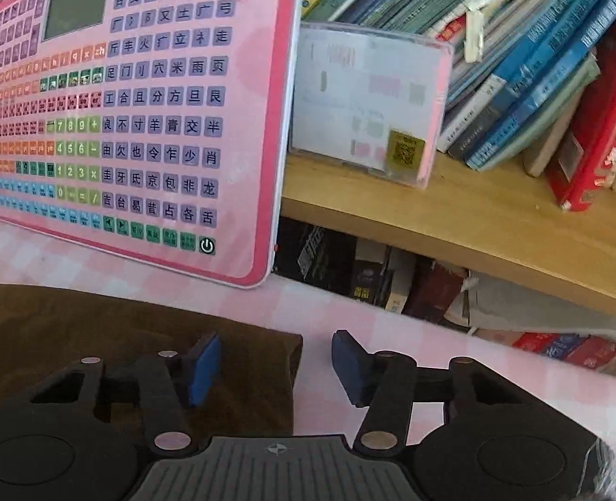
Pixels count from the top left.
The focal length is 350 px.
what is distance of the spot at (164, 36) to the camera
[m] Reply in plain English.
From the viewpoint of this photo, the spot at (164, 36) is 0.145 meters away.
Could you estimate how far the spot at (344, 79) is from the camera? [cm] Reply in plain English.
Relative to the camera, the spot at (344, 79) sits at a depth of 16.3 centimeters.
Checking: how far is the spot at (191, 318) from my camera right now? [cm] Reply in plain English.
In camera coordinates, the spot at (191, 318) has a depth of 14.5 centimeters.
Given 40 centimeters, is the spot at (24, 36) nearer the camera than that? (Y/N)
Y
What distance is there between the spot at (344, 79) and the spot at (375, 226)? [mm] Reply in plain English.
Measured in 3D, the distance from the spot at (344, 79) to the spot at (375, 226) is 76 millimeters.
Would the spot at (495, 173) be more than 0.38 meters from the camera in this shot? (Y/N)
N
